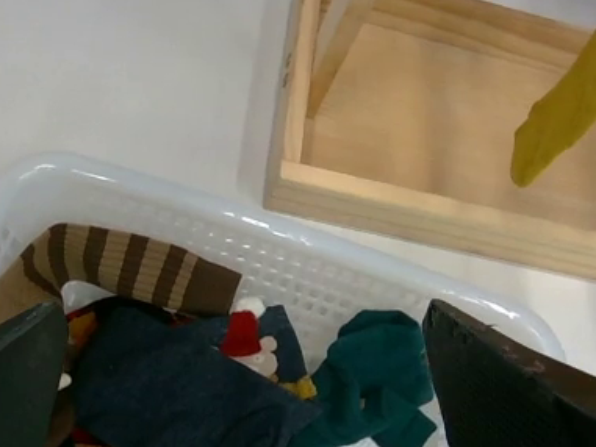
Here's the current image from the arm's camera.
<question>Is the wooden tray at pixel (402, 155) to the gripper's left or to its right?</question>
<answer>right</answer>
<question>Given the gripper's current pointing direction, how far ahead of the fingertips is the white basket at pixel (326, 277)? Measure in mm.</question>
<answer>141 mm</answer>
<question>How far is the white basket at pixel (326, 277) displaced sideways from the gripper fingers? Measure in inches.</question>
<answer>2.1 in to the right</answer>
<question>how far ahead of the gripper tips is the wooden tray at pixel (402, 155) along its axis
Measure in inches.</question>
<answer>12.2 in</answer>
